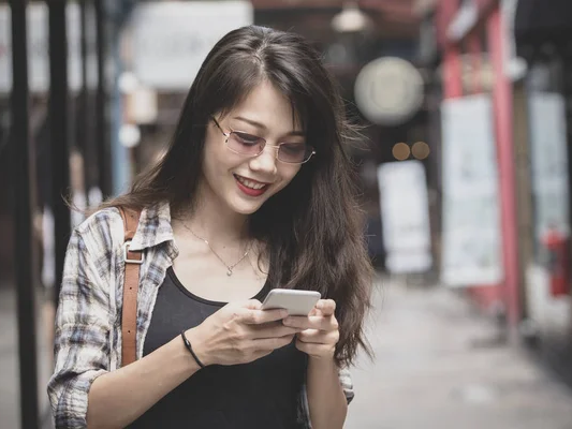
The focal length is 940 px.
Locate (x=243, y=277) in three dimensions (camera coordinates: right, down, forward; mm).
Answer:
(-103, 151, 2259)

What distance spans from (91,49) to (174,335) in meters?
4.96

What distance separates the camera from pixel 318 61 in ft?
7.28

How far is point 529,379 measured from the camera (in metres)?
8.21

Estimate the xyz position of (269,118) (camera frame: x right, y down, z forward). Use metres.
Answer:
(-0.04, -0.22, 2.14)

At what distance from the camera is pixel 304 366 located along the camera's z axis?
224cm

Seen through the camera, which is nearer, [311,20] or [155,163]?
[155,163]

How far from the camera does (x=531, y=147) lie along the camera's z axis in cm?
952

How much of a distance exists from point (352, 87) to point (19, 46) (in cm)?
1321

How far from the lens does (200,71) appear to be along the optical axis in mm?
2239

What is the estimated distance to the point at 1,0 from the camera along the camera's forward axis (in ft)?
15.2

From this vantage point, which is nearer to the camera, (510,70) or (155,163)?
(155,163)

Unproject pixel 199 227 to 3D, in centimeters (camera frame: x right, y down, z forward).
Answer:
(-22, 3, 232)

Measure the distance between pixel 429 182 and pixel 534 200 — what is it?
36.0 ft

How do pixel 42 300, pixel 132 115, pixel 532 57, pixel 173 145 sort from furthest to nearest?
pixel 132 115
pixel 42 300
pixel 532 57
pixel 173 145

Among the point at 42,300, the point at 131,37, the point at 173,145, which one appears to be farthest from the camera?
the point at 42,300

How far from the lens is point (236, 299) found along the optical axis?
7.15 feet

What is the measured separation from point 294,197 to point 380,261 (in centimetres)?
1567

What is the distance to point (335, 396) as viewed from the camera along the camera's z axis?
2259mm

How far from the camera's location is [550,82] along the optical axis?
8411 mm

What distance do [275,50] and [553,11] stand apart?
4.85m

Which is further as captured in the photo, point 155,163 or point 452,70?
point 452,70

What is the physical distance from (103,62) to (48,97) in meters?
1.58
